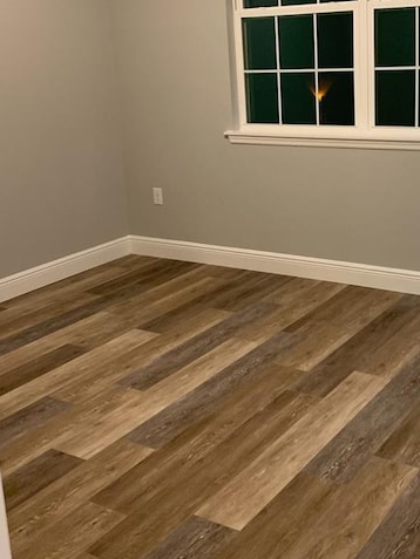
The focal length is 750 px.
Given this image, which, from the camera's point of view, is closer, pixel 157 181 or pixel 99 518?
pixel 99 518

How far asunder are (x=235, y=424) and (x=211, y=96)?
2.35 meters

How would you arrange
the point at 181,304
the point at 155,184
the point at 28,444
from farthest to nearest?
the point at 155,184
the point at 181,304
the point at 28,444

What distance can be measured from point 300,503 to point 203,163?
2.75 metres

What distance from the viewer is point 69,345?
150 inches

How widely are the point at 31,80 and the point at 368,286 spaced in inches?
91.4

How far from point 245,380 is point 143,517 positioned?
3.13ft

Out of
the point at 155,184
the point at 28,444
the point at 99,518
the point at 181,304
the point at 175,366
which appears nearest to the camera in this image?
the point at 99,518

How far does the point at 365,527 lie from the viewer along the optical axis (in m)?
2.29

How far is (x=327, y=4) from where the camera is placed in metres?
4.05

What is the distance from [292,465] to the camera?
264cm

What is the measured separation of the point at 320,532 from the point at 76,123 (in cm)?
325

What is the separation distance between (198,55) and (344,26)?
0.95m

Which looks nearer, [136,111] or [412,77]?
[412,77]

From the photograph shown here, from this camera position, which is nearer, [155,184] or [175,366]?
[175,366]

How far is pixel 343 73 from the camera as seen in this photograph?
412 centimetres

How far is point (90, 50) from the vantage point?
15.6 feet

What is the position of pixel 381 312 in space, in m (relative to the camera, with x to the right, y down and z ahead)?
(0.90, 0.17, 3.89)

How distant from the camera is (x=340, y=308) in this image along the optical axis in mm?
3990

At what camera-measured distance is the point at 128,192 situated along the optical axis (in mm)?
5197

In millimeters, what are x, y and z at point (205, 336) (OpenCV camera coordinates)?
(-17, 280, 3765)

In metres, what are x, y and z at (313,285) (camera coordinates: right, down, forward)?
(0.61, 0.03, 4.39)

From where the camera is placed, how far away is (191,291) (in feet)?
14.6
